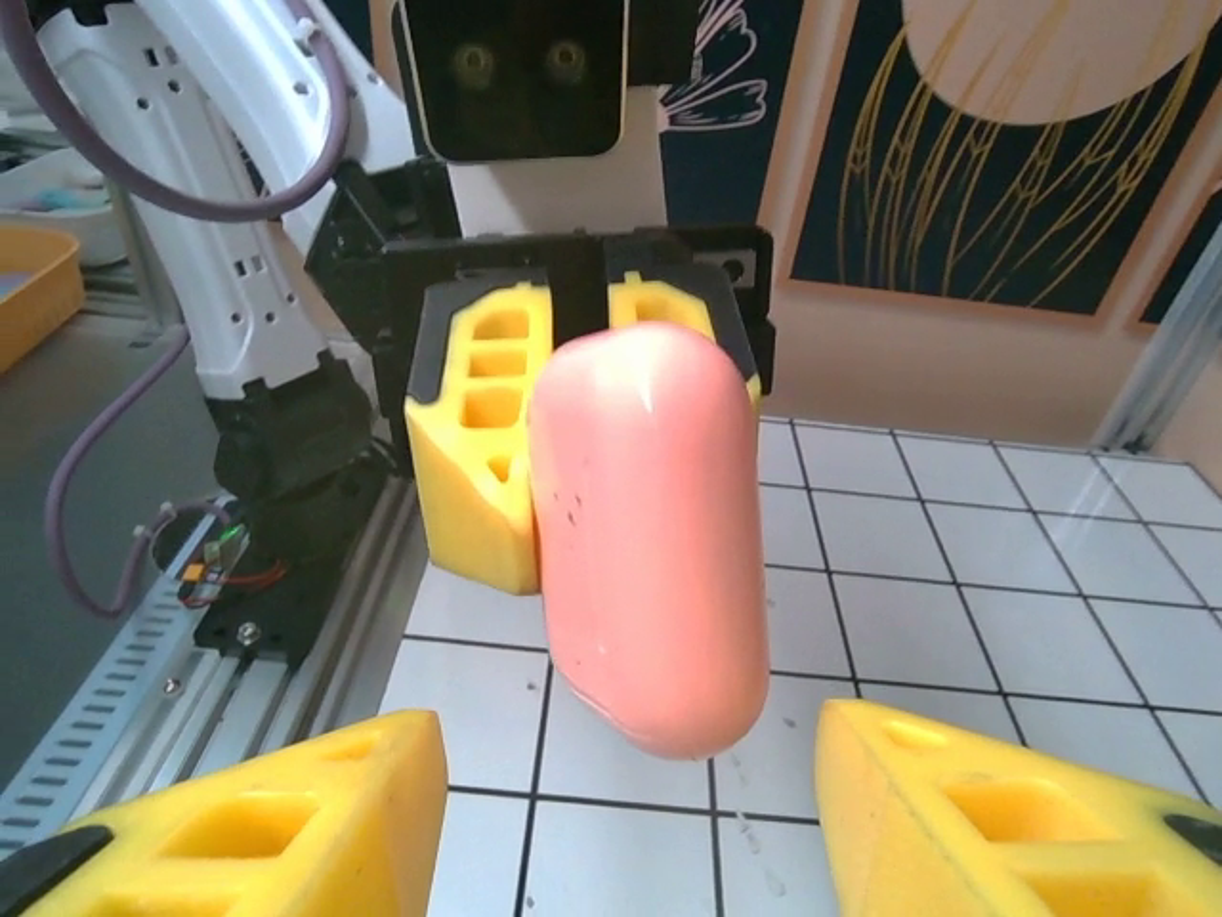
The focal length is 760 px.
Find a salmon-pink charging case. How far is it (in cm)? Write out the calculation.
Position in the image: (642, 430)
Opposite edges: (637, 326), (658, 755)
Size in the image = sqrt((658 - 637)**2 + (755 - 326)**2) = 430 px
Real size ~ 5.5 cm
Distance = focal length * real size / size in the image = 760 * 5.5 / 430 = 9.7 cm
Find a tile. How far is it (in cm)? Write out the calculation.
Position in the image: (485, 692)
Opposite edges: (380, 705), (540, 723)
Size in the image = sqrt((540 - 380)**2 + (723 - 705)**2) = 161 px
Real size ~ 9.6 cm
Distance = focal length * real size / size in the image = 760 * 9.6 / 161 = 45.3 cm
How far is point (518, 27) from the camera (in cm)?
14.1
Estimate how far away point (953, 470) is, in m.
0.69
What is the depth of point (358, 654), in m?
0.48
